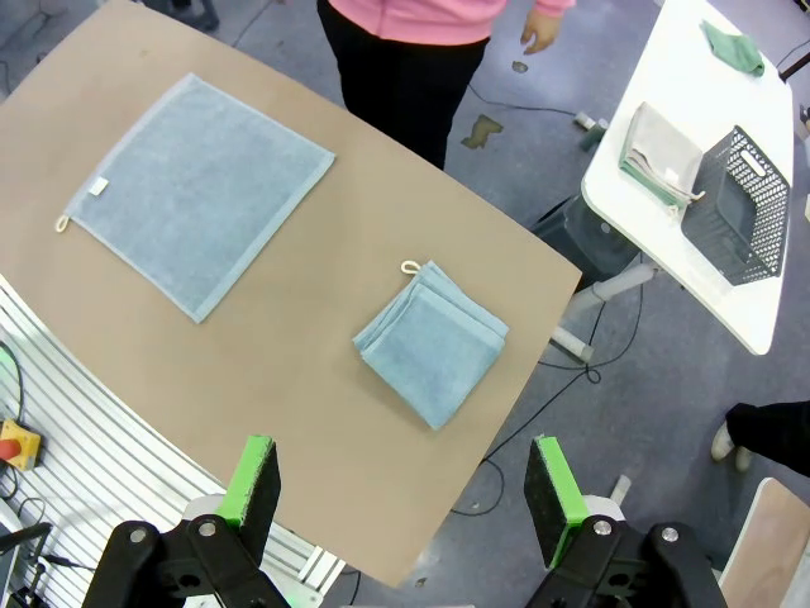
### How wide should I open the fingers to get around the folded towel near x=430, y=340?
[A] 3.9 inches
[B] 6.8 inches
B

### Distance of the flat towel near x=196, y=190 from the lens?
[A] 26.3 inches
[B] 12.0 inches
A

### How far does the folded towel near x=430, y=340 lie from the point of view of this shot?
[A] 26.1 inches
[B] 42.2 inches
[C] 68.2 inches
[D] 16.1 inches
A

